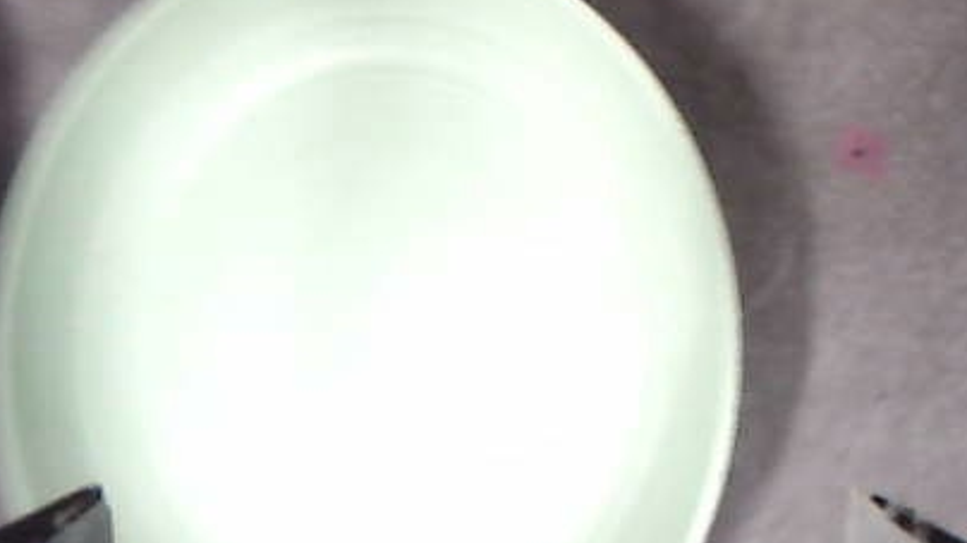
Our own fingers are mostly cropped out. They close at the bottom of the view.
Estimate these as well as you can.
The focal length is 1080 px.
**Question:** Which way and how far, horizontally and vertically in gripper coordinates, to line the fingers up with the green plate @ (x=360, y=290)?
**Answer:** 3.7 centimeters left / 2.4 centimeters down.

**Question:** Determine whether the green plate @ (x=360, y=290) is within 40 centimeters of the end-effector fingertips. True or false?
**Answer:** True.

